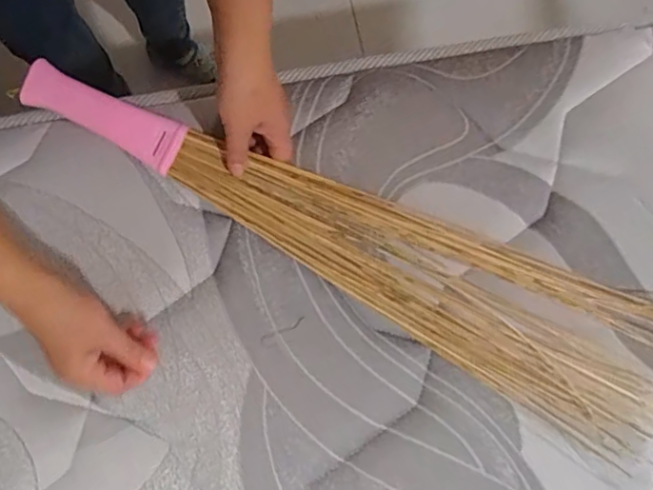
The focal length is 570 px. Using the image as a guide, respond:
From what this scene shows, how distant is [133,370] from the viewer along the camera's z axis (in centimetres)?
43.6

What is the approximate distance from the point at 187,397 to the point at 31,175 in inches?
9.58

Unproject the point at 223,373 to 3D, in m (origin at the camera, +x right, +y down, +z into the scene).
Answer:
(-0.091, 0.110, 0.491)

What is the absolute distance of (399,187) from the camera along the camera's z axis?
532 millimetres

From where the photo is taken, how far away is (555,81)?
572 millimetres

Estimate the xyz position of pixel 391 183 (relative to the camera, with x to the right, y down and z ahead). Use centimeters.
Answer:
(5.6, -5.7, 53.2)

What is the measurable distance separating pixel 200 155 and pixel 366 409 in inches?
10.41

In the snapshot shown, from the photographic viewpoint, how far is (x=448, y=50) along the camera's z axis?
61.2 centimetres

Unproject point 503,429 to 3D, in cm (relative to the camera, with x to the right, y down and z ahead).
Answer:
(14.2, 15.3, 52.5)

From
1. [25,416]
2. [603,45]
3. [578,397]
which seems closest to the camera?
[25,416]

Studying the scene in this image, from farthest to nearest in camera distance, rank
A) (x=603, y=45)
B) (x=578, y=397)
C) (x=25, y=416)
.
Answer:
1. (x=603, y=45)
2. (x=578, y=397)
3. (x=25, y=416)

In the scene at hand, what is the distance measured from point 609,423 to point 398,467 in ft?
0.577

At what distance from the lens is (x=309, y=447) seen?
0.498 meters

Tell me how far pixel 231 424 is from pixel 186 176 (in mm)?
219

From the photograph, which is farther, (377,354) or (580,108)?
(580,108)

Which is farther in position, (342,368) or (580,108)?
(580,108)

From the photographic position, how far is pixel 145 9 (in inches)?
32.22

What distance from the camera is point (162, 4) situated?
2.687ft

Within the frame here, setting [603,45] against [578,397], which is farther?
[603,45]

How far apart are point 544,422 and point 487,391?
0.051 m

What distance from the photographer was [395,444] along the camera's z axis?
51.4 centimetres

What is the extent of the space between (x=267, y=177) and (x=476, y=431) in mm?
278

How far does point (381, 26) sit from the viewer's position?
116.0 cm
